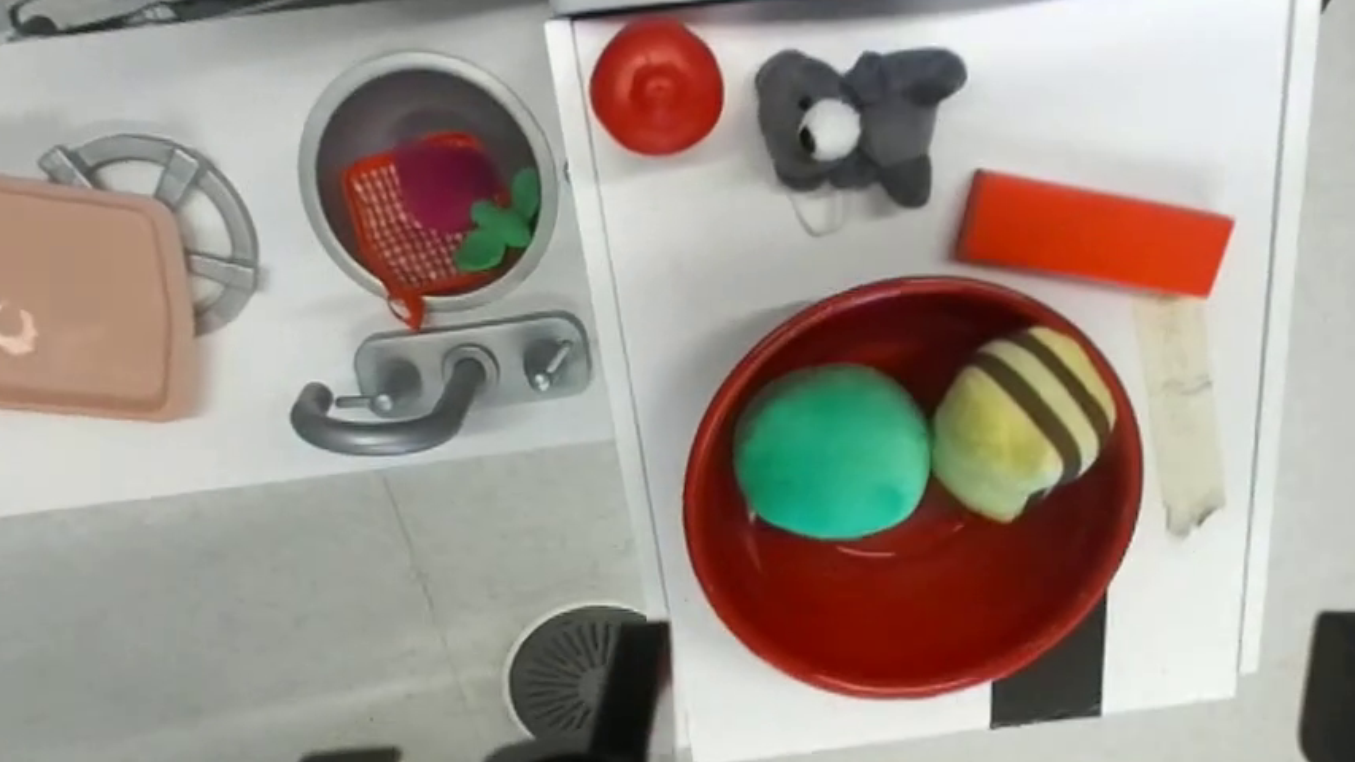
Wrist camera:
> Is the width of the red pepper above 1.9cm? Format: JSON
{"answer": true}
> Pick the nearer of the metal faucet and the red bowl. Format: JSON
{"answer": "red bowl"}
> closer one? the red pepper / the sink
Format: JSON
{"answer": "red pepper"}
